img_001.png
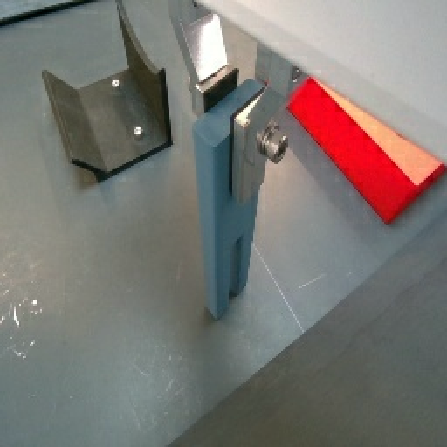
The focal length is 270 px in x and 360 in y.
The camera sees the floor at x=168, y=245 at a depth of 10.4 inches.
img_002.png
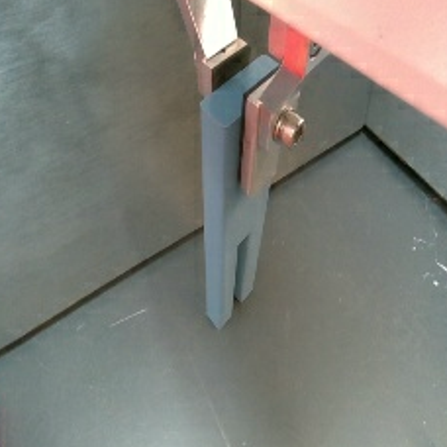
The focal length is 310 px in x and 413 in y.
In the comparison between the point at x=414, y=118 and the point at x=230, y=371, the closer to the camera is the point at x=230, y=371.
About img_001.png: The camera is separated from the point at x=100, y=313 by 9.2 inches.
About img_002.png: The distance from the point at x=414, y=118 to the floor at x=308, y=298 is 7.3 inches.
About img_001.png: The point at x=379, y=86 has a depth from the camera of 2.4 inches.
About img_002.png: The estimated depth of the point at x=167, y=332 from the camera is 9.3 inches.
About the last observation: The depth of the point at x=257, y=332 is 9.3 inches.
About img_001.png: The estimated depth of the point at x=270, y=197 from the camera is 11.5 inches.
